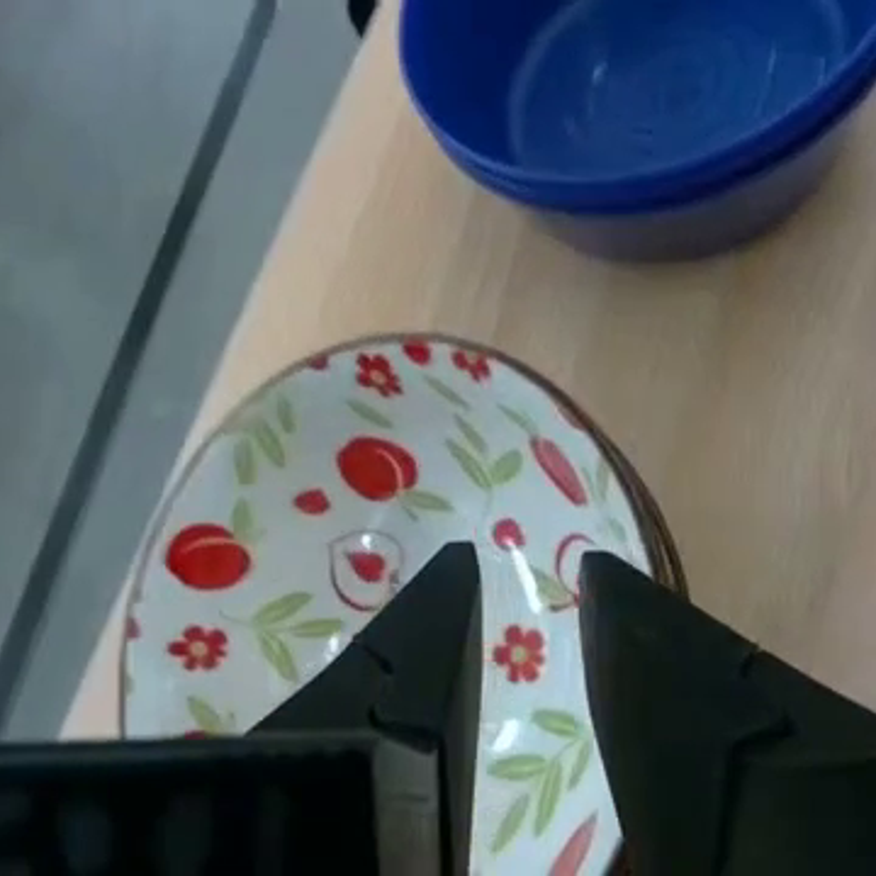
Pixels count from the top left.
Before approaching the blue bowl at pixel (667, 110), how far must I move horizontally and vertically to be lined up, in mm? 46 millimetres right; 69 millimetres up.
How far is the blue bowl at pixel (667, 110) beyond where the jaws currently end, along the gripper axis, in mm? 141 millimetres.
